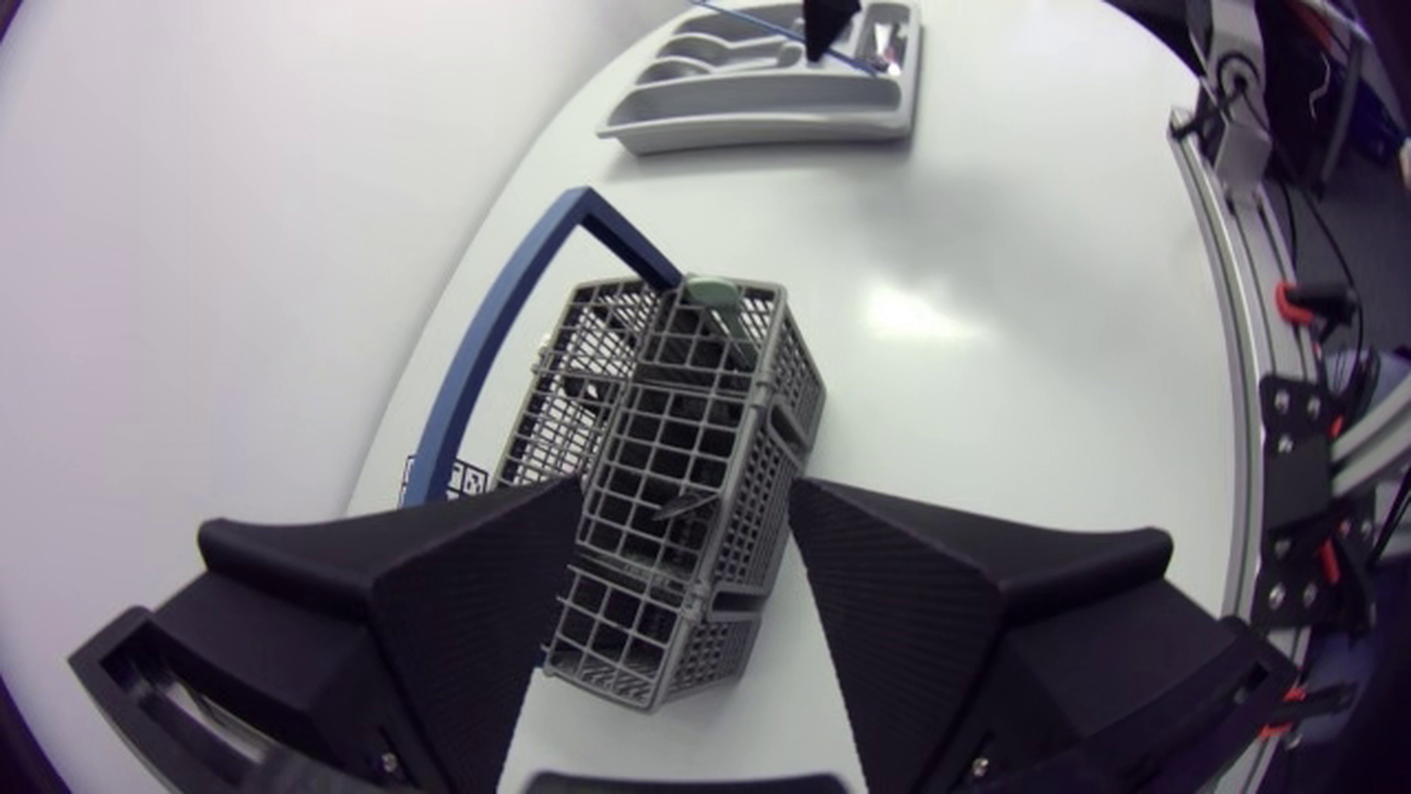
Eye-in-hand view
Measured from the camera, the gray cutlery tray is 0.508 metres away.
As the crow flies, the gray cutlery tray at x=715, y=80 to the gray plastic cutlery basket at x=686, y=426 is 0.440 metres.
